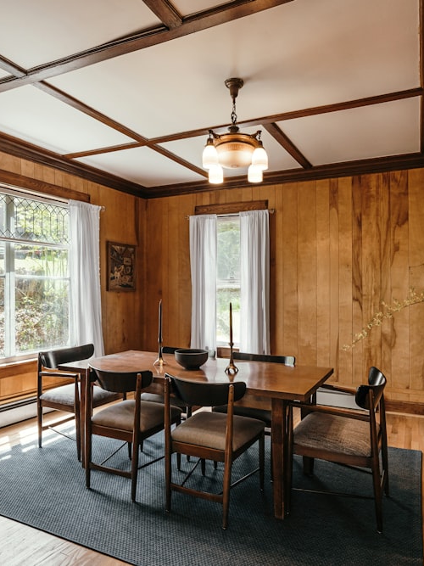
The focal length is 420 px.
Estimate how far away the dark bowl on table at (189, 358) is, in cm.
294.7
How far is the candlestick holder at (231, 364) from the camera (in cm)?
287.0
